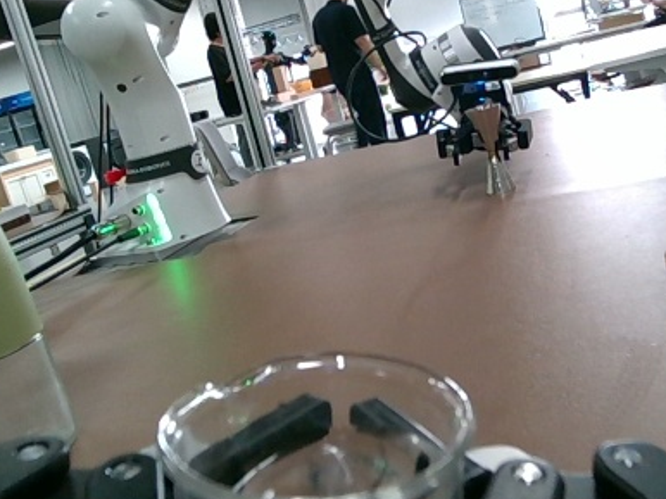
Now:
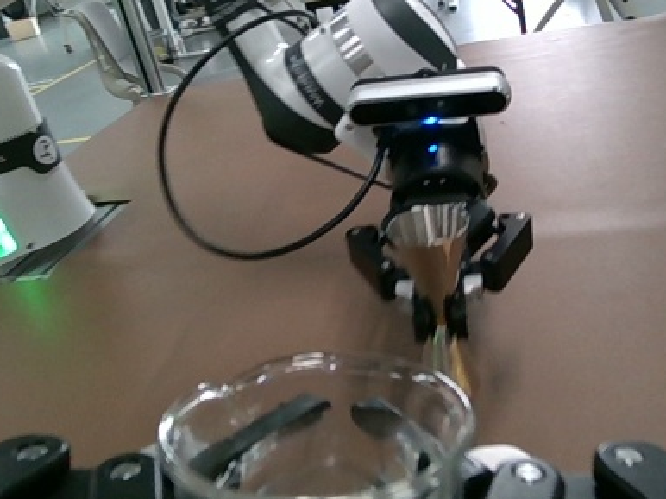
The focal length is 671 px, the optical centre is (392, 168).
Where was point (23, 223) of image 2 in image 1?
[178, 218]
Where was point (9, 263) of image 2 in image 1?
[165, 249]
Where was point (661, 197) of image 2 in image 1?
out of view
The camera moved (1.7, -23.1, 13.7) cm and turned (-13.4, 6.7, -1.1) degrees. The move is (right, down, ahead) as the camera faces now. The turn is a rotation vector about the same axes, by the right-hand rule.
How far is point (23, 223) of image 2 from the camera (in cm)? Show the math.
Same point in image 1: (178, 218)
Lens distortion: small
Without the rotation = (178, 218) rotated by (13.4, -6.7, 1.1) degrees = (85, 53)
Disparity in y = 53 - 223 = -170 px
Pixels from centre = 53 - 168 = -115 px
Depth = (focal length · move down - pixels from centre · move ahead) / disparity = (671 · (-23.1) - (-115) · 13.7) / (-170) = (-15500.1 - (-1575.5)) / (-170) = -13924.6 / (-170) = 81.9 cm
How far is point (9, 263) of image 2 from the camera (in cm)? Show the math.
Same point in image 1: (165, 249)
Lens distortion: small
Without the rotation = (165, 249) rotated by (13.4, -6.7, 1.1) degrees = (73, 86)
Disparity in y = 86 - 263 = -177 px
Pixels from centre = 86 - 168 = -82 px
Depth = (focal length · move down - pixels from centre · move ahead) / disparity = (671 · (-23.1) - (-82) · 13.7) / (-177) = (-15500.1 - (-1123.4)) / (-177) = -14376.7 / (-177) = 81.2 cm
